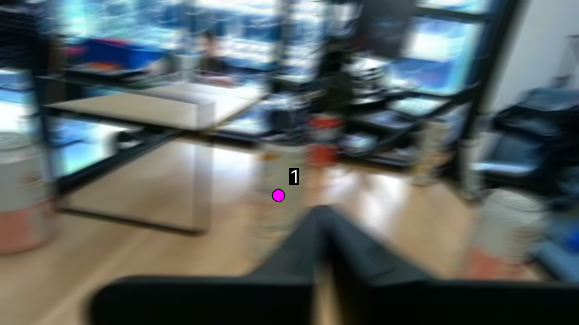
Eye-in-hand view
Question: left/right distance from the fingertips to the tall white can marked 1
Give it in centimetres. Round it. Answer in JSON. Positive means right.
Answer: {"right_cm": -3}

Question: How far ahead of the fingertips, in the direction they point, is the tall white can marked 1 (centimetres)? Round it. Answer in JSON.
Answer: {"value_cm": 19}

